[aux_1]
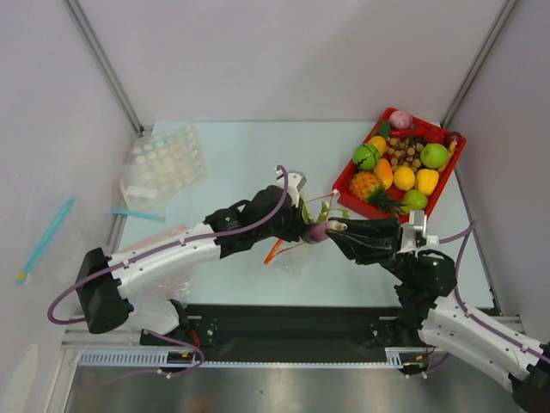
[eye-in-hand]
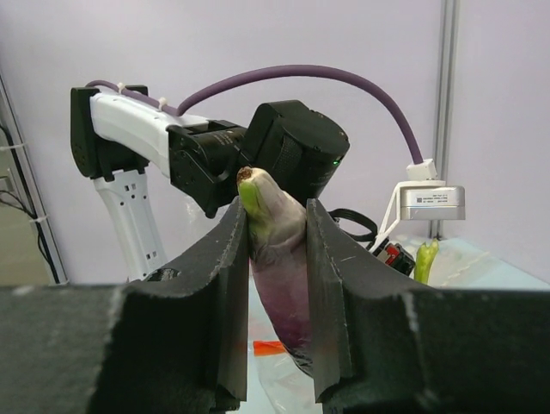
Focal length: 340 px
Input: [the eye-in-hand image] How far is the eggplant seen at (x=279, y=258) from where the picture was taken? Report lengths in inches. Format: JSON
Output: {"estimate_in": 5.0}
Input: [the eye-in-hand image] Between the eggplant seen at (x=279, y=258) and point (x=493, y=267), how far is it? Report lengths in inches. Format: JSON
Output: {"estimate_in": 33.0}
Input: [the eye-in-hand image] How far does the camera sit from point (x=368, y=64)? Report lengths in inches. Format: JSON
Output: {"estimate_in": 31.6}
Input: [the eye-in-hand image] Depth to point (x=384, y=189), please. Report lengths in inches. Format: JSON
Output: {"estimate_in": 35.0}
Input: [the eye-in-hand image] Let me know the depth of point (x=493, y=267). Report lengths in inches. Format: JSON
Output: {"estimate_in": 31.5}
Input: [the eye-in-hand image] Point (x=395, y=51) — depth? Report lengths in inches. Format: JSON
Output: {"estimate_in": 31.7}
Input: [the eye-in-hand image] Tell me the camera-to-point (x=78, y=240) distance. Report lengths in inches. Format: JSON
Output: {"estimate_in": 31.0}
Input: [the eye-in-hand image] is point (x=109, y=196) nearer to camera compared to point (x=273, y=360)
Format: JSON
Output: {"estimate": true}
